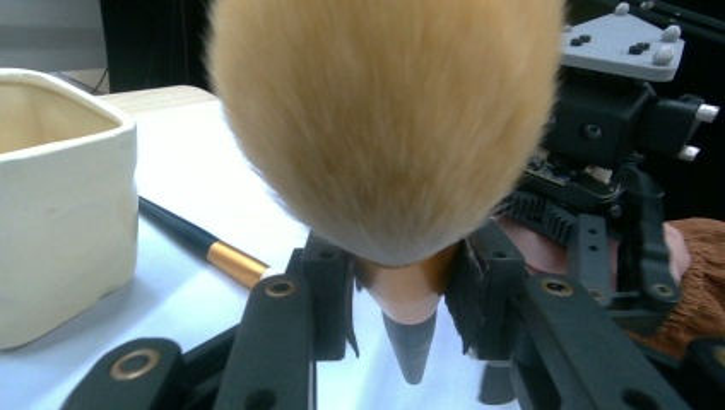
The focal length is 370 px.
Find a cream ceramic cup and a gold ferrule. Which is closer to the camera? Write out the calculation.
Cream ceramic cup: pixel (69, 200), depth ≈ 16.3 cm
Gold ferrule: pixel (228, 258), depth ≈ 25.8 cm
Depths: 16.3 < 25.8
Closer: cream ceramic cup
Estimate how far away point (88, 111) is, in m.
0.19
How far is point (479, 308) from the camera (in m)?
0.08
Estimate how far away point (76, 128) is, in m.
0.20
